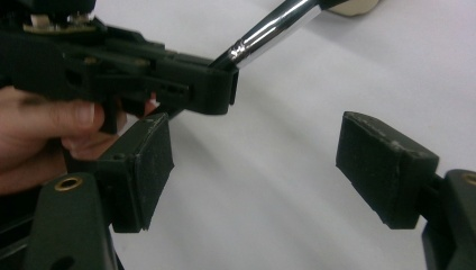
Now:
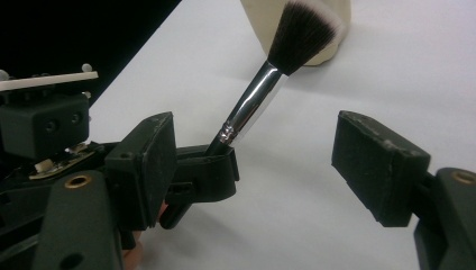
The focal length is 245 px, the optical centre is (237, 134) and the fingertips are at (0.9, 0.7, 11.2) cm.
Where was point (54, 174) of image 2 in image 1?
[50, 34]
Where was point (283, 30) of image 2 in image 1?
out of view
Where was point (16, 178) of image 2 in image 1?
[9, 23]
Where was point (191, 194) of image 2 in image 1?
[184, 99]
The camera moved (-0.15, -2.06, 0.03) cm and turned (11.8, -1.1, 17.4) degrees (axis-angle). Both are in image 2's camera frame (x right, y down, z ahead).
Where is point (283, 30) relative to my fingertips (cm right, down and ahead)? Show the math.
Match in image 1: out of view, so can't triangulate
Depth ~ 11.1 cm
Right of the camera = (x - centre x) * depth / focal length = (283 - 237) * 11.1 / 245 = 2.1 cm
Down from the camera = (y - centre y) * depth / focal length = (30 - 134) * 11.1 / 245 = -4.7 cm
From the fingertips = (right, down, depth) - fingertips = (2.1, -4.7, 11.1) - (0.9, 0.7, 11.2) = (1.2, -5.4, -0.1) cm
Between the fingers? no
